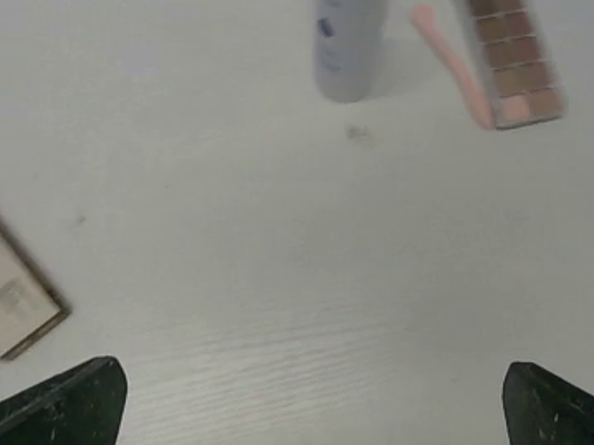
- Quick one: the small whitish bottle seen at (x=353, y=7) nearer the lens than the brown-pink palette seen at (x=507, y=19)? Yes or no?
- Yes
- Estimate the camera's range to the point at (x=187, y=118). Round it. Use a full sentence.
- In camera coordinates, the point at (x=187, y=118) has a depth of 0.46 m.
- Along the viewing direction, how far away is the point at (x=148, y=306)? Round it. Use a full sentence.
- The camera is separated from the point at (x=148, y=306) by 0.41 m.
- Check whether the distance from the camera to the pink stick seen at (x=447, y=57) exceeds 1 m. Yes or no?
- No
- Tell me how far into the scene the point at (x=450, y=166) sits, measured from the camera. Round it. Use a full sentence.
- The distance from the camera to the point at (x=450, y=166) comes out to 0.44 m.
